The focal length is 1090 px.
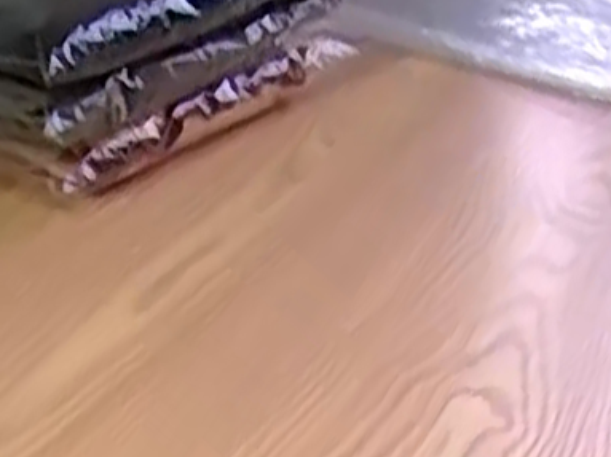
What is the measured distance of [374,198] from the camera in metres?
0.689

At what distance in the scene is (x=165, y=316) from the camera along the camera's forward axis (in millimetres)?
600

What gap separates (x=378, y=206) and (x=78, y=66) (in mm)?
195

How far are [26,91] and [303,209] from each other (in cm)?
17.8

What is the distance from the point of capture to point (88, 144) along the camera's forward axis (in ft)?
2.260

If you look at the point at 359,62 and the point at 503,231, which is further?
the point at 359,62

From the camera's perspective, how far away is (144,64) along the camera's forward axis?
68.6 centimetres

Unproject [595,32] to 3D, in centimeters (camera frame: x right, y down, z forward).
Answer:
(25.6, -17.4, 96.2)

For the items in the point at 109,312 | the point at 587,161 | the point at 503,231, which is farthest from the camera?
the point at 587,161

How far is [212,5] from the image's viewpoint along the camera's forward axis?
70.5cm

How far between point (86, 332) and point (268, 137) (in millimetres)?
240

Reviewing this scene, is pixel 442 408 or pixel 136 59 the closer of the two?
pixel 442 408

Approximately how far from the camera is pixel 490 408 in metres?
0.526

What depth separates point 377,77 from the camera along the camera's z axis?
0.826m

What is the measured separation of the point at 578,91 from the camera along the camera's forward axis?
2.853 ft

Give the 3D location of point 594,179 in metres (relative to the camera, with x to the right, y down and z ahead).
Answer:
(0.204, -0.035, 0.763)

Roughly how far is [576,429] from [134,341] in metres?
0.235

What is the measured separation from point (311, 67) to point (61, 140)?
0.774 feet

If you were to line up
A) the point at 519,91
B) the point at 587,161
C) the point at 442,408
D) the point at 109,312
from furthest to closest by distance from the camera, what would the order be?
the point at 519,91 → the point at 587,161 → the point at 109,312 → the point at 442,408

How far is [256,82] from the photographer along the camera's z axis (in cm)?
78.8

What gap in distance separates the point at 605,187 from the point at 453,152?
11.7 cm

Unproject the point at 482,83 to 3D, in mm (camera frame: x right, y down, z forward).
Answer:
(138, -113, 850)

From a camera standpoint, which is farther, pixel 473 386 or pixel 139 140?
pixel 139 140
